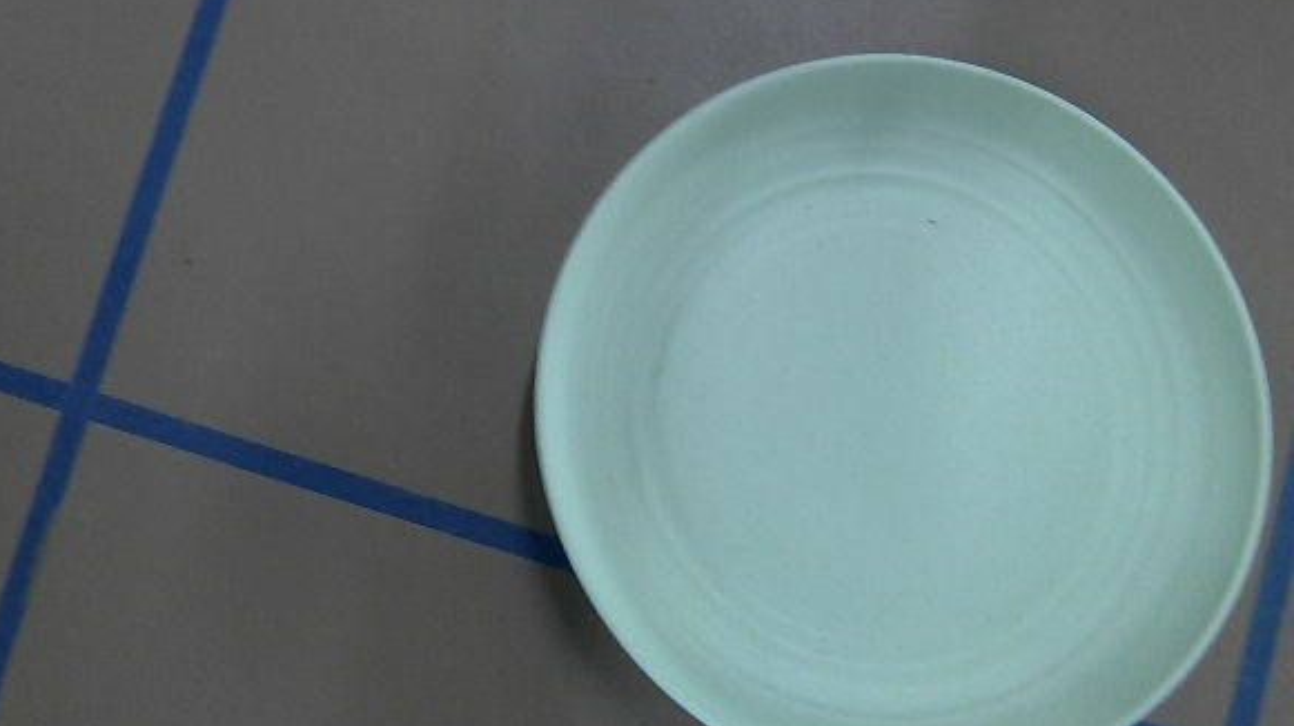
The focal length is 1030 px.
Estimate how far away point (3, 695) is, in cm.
35.9
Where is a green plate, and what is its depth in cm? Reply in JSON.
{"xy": [905, 390], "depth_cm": 33.8}
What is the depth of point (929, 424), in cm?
33.5
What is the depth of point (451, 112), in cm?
36.6
